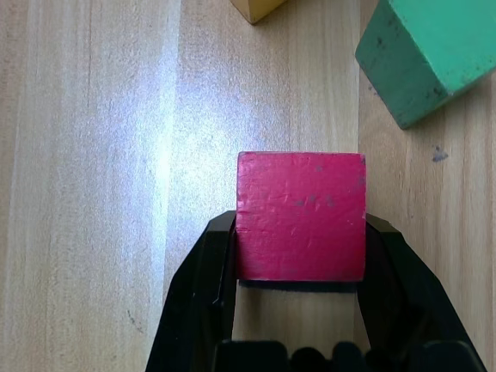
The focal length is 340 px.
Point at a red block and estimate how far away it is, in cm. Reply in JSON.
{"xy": [301, 201], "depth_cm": 11.0}
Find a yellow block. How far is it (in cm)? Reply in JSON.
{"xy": [249, 13], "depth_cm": 14.5}
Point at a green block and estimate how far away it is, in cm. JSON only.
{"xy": [423, 51], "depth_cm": 11.2}
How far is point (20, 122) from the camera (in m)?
0.153
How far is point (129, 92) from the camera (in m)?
0.152
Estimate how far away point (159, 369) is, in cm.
6.5
